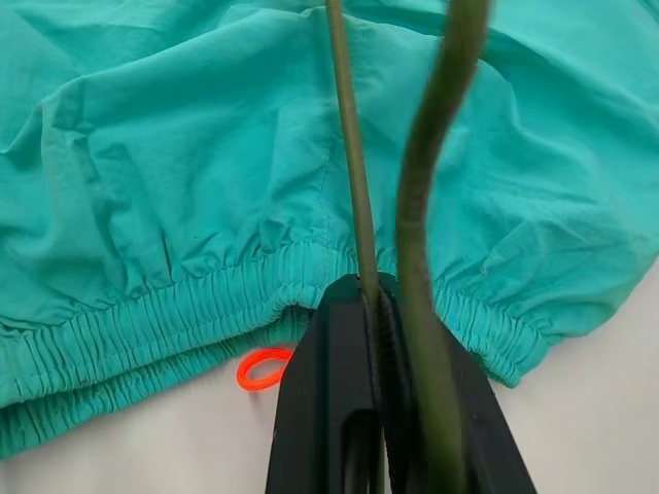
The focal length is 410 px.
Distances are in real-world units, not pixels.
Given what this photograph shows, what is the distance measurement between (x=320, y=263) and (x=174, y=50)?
74 mm

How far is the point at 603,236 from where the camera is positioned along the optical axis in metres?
0.12

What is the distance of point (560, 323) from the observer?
0.12 meters

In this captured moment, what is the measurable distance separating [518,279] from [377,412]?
0.07m

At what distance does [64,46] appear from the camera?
0.428 ft

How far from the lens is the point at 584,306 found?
121 mm

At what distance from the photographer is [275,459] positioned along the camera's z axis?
0.06m

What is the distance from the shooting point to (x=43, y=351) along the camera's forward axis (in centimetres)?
10.1

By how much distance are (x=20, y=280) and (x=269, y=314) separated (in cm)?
6.6

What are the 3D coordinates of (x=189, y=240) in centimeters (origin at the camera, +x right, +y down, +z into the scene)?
(-3.6, -0.2, 11.0)

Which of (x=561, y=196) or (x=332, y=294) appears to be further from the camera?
(x=561, y=196)

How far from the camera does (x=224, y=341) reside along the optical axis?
0.12 metres

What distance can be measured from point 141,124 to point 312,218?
0.05 meters

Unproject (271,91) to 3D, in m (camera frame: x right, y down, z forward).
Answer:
(-0.015, -0.046, 0.119)

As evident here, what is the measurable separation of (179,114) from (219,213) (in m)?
0.03

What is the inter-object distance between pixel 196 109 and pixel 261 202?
33 millimetres

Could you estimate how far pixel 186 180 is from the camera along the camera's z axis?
111 millimetres

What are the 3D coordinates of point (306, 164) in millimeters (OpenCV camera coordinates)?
(-5, -23, 113)

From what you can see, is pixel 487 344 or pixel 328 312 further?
pixel 487 344

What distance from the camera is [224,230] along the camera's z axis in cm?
11.2
